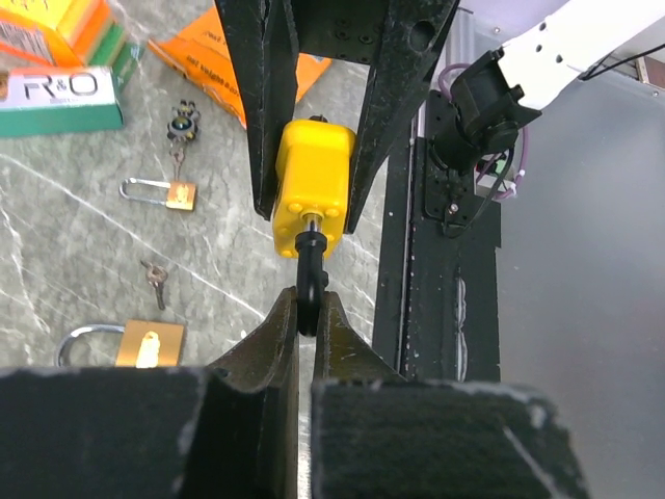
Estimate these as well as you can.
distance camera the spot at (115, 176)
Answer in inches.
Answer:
approx. 16.3 inches
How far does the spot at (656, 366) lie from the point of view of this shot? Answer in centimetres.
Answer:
approx. 53.0 centimetres
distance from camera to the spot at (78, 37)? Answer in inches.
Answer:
approx. 15.8 inches
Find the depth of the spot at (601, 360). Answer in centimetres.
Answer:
approx. 50.7 centimetres
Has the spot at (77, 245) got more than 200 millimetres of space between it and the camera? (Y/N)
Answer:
Y
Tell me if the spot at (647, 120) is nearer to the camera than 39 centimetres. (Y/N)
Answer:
N
